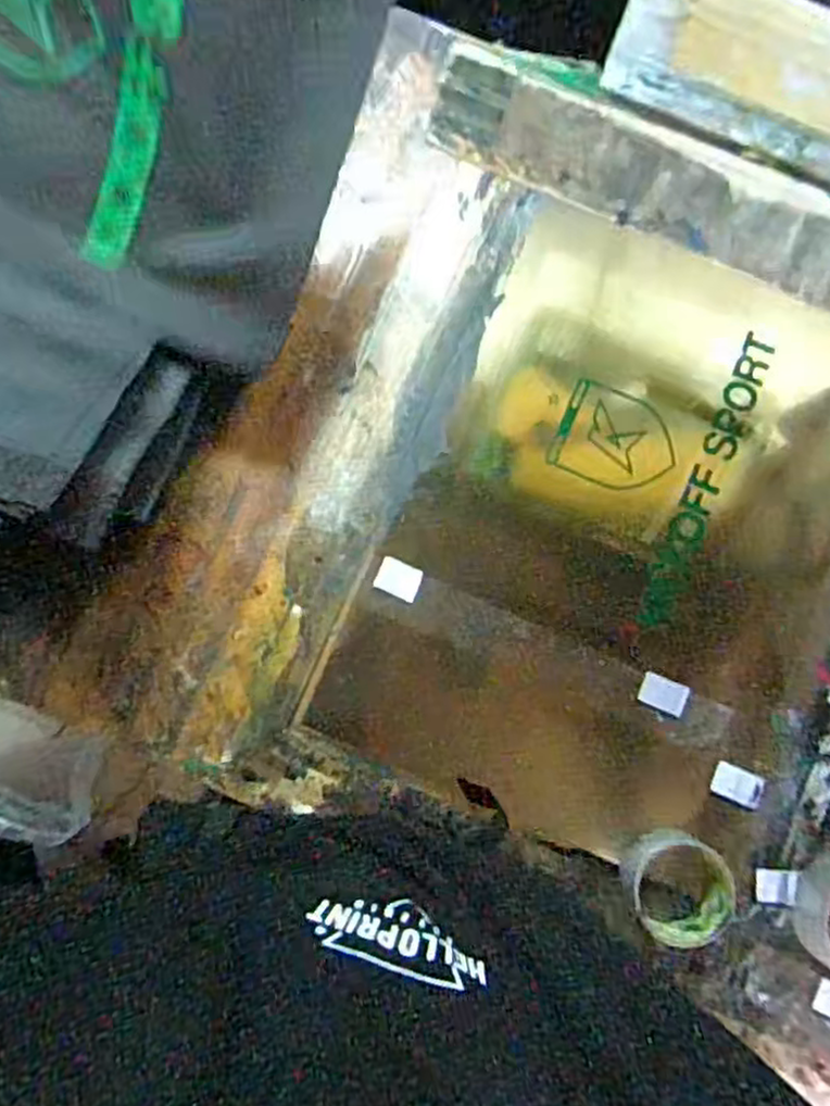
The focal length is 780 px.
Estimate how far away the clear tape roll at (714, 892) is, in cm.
65.8
